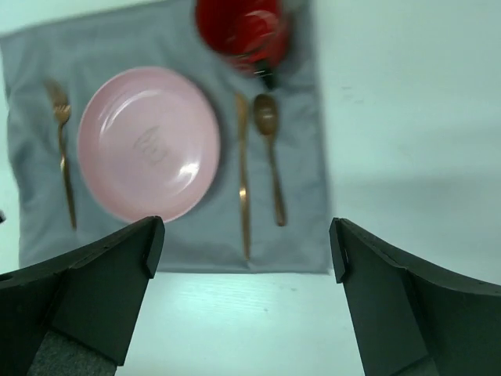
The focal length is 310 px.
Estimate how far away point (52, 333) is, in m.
0.07
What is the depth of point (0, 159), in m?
0.47
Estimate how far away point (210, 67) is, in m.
0.38
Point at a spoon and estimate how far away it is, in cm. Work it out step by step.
Pixel: (264, 105)
Edges: (262, 94), (284, 225)
Size in the image = √((284 - 262)² + (225 - 94)²) = 133 px
Real size ≈ 16.0 cm
Distance from the camera = focal length × real size / size in the image = 310 × 16.0 / 133 = 37.3 cm
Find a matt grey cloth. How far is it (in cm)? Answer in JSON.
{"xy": [81, 52], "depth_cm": 42.1}
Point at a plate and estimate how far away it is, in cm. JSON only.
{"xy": [149, 133], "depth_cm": 40.5}
